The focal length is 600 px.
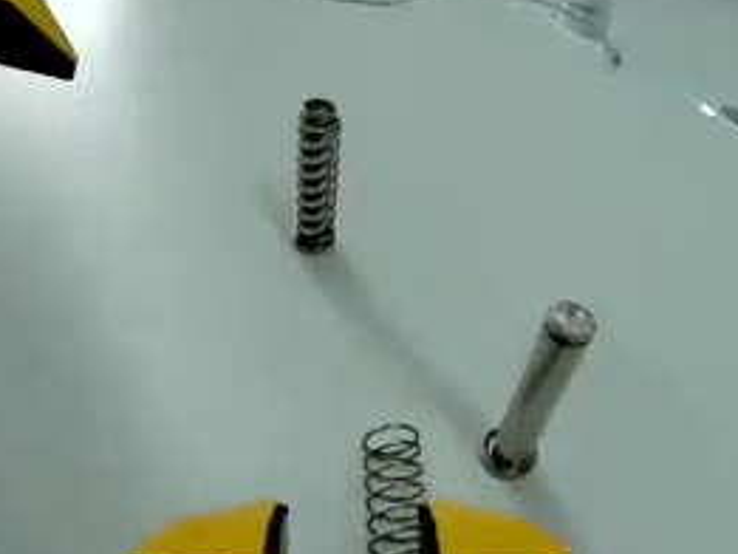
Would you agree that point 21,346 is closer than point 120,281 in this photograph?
Yes

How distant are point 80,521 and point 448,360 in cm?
12.0

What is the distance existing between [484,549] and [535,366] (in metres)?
0.05

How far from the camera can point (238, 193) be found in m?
0.25

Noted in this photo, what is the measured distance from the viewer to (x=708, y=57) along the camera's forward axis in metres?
0.49

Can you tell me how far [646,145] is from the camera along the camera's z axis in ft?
1.05

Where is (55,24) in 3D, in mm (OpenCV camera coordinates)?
(-101, -79, 159)

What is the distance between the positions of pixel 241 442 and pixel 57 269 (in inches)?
4.06

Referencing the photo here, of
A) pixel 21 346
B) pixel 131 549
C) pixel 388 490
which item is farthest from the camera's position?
pixel 21 346

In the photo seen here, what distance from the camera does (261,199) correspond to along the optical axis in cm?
24.7

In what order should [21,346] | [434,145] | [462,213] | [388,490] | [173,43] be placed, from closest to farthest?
[388,490] < [21,346] < [462,213] < [434,145] < [173,43]

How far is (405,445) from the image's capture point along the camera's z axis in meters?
0.16

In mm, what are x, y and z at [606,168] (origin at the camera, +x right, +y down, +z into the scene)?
(126, -56, 295)

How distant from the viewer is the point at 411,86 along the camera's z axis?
0.35 metres

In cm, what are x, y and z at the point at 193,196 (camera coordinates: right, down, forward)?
(-7.4, -3.4, 24.4)

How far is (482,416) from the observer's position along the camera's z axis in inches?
6.82

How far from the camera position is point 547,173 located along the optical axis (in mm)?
284

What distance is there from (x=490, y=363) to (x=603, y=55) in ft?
1.17

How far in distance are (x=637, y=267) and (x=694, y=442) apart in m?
0.09

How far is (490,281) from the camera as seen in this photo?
0.22 m

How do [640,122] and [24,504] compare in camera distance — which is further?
[640,122]

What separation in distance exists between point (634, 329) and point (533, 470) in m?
0.08

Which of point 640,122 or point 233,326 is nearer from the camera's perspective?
point 233,326
